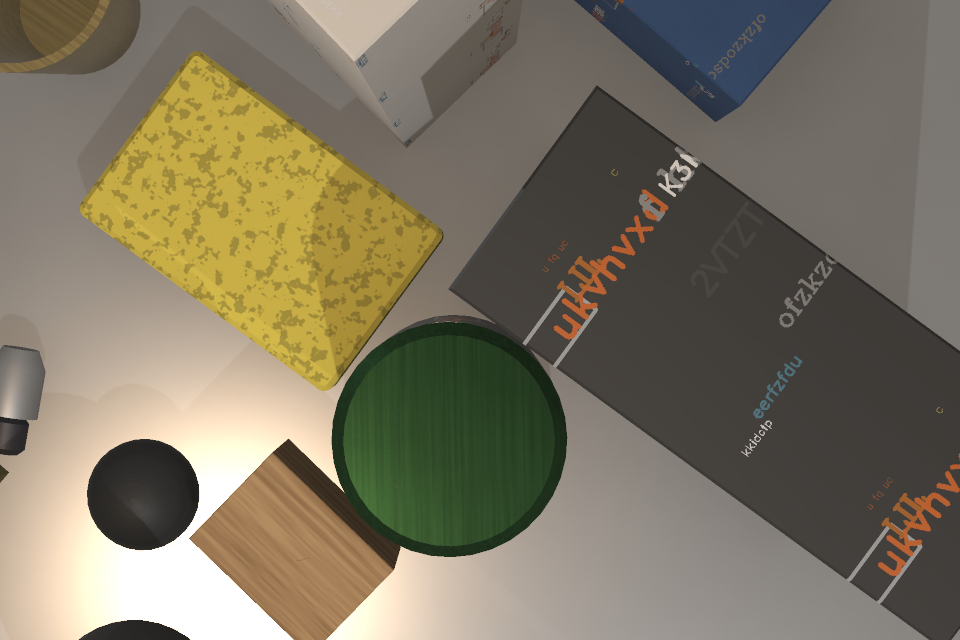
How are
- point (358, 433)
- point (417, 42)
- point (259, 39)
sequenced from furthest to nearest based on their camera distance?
point (259, 39), point (358, 433), point (417, 42)

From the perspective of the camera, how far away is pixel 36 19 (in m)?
0.701

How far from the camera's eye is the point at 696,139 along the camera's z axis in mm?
706

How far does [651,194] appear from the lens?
1.587 ft

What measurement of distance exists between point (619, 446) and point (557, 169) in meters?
0.242

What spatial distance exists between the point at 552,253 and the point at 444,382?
0.403 ft

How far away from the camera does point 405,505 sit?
59.9cm

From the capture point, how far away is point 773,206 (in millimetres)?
706

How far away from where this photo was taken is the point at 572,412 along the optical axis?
0.708m

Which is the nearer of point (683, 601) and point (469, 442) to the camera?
point (469, 442)

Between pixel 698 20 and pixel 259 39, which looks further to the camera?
pixel 259 39

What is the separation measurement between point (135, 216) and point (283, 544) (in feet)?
0.424

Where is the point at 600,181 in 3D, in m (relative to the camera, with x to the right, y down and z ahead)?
(0.030, -0.035, 0.484)

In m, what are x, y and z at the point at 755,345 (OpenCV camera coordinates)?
(0.070, 0.006, 0.485)

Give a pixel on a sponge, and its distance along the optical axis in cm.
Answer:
(261, 221), 68.2 cm

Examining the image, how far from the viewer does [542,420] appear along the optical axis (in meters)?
0.598

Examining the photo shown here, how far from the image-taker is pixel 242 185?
682 millimetres

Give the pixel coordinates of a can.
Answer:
(449, 437)

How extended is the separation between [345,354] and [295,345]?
1.8cm
